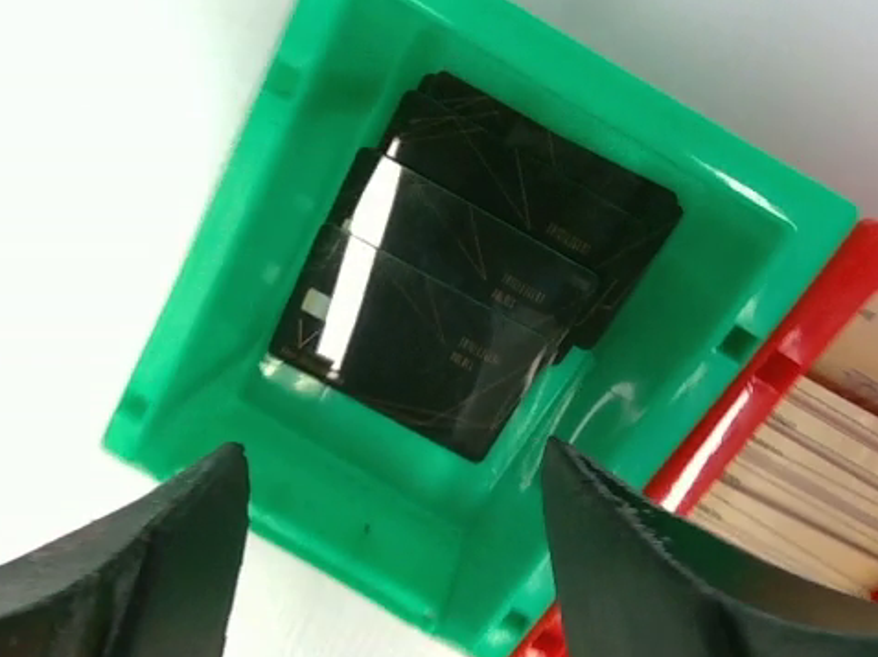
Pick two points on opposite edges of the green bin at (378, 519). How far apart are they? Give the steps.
Actual size ≈ 12.1 cm
Edge pixels: (223, 174), (677, 445)
Size in pixels = √((677 - 223)² + (445 - 174)²) = 529 px
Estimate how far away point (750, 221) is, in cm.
16.2
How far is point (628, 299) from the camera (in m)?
0.233
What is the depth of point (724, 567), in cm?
8.4
